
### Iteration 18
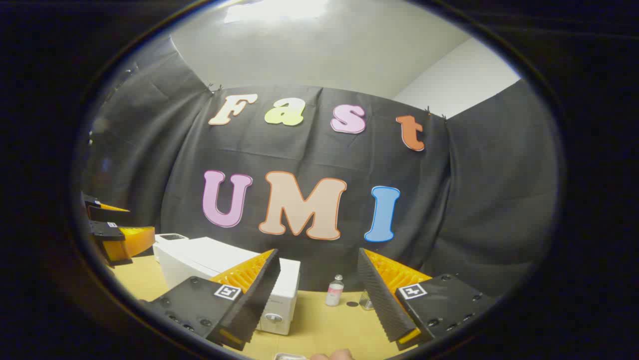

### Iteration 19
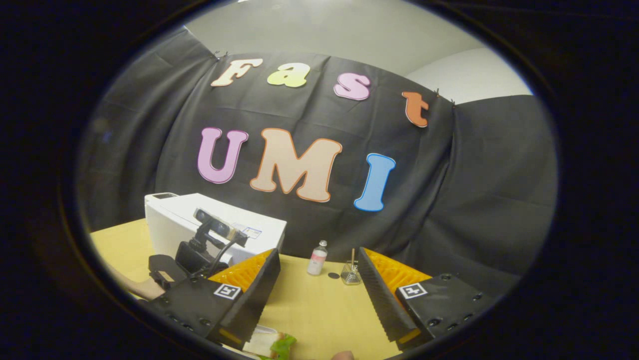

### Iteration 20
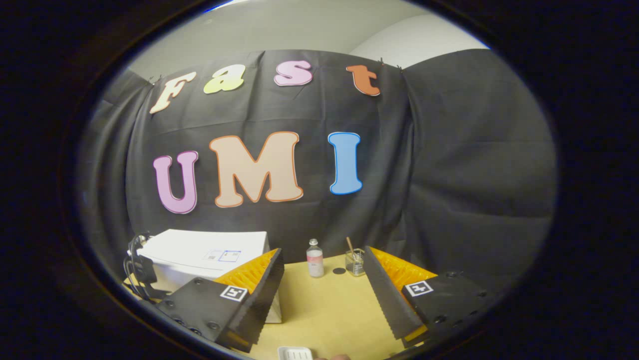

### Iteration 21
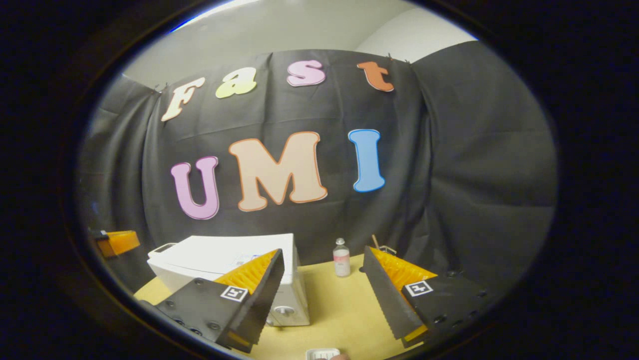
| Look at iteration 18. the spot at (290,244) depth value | 65.4 cm. |
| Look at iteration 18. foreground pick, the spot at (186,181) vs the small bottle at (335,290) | The small bottle at (335,290). |
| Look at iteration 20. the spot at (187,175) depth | 48.8 cm. |
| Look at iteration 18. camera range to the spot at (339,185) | 73.4 cm. |
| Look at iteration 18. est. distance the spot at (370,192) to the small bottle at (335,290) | 52.9 cm. |
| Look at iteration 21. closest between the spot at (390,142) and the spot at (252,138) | The spot at (252,138). |
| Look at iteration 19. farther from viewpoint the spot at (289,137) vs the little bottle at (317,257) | The spot at (289,137). |
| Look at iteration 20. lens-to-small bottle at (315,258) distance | 51.5 cm. |
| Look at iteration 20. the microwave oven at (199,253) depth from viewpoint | 29.2 cm. |
